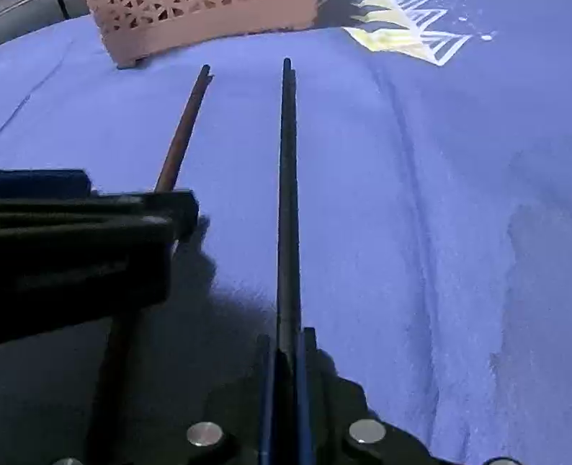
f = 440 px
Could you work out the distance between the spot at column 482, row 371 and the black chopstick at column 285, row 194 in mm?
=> 96 millimetres.
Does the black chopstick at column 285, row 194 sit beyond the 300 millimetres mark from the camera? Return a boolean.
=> False
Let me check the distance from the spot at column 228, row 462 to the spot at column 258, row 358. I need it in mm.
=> 33 millimetres.
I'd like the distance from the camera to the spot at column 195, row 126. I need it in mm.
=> 219 millimetres.
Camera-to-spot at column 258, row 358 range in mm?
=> 106 millimetres.
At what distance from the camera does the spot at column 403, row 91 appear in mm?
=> 210 millimetres.
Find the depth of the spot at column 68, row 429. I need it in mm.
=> 122 millimetres.
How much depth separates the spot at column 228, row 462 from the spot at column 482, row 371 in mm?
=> 37 millimetres.
